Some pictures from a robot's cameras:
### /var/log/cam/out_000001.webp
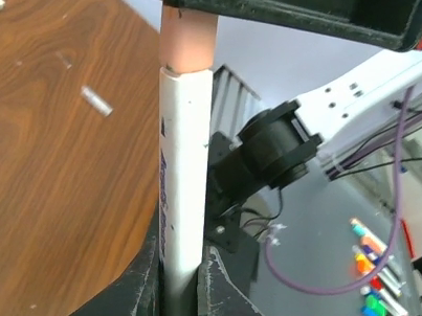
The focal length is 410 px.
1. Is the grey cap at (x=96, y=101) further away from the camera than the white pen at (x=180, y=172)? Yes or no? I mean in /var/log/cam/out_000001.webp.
yes
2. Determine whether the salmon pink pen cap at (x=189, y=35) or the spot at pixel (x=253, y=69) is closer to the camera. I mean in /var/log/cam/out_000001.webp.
Should be the salmon pink pen cap at (x=189, y=35).
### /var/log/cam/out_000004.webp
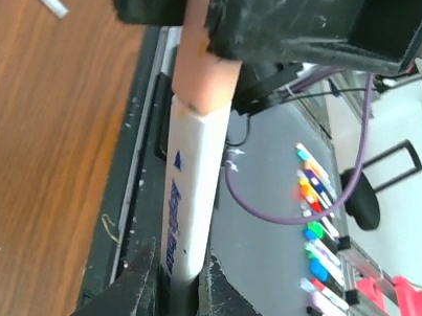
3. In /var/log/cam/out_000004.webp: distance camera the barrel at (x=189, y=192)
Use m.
0.094 m.
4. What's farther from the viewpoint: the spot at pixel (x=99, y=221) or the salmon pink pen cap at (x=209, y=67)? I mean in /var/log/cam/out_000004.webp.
Looks like the spot at pixel (x=99, y=221).
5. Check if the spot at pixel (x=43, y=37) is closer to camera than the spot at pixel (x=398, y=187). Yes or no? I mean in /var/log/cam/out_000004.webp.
yes
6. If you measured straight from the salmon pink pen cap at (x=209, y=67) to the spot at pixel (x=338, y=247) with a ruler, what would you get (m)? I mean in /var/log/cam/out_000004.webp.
Roughly 0.775 m in a straight line.
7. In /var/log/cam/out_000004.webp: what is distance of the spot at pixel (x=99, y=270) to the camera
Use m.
The camera is 0.339 m from the spot at pixel (x=99, y=270).
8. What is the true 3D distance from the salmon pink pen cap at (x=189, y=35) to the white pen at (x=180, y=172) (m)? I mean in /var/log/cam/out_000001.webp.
approx 0.035 m
